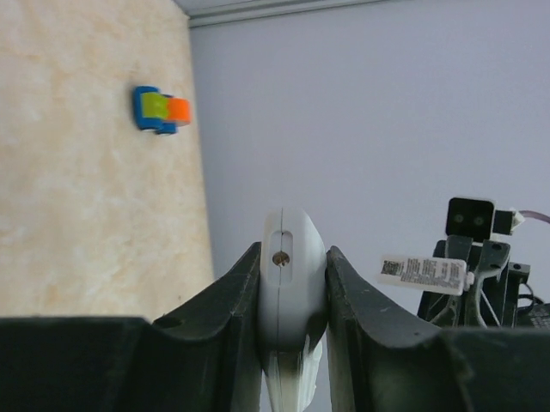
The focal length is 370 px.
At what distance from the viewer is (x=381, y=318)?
0.07 metres

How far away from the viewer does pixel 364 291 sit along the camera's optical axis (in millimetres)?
94

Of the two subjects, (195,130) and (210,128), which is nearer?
(195,130)

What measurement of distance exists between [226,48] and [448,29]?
45.8 cm

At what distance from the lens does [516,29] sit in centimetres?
70.1

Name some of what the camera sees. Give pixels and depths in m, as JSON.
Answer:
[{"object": "remote", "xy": [293, 283], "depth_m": 0.108}]

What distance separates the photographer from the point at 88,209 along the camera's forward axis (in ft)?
1.35

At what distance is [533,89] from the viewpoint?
705mm

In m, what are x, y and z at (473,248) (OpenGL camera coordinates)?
(0.172, -0.037, -0.313)

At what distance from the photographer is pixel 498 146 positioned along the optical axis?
0.72 metres

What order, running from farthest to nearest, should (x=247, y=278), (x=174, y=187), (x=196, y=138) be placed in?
(x=196, y=138), (x=174, y=187), (x=247, y=278)

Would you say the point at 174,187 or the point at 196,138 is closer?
the point at 174,187

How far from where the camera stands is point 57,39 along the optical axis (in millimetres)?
382

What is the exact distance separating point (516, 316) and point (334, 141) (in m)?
0.53

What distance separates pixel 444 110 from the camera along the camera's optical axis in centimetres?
73.6

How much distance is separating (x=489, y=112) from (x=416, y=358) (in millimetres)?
824

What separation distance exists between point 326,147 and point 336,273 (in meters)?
0.69

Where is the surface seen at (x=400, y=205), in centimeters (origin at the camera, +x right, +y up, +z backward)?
(26.5, 0.1, -76.7)
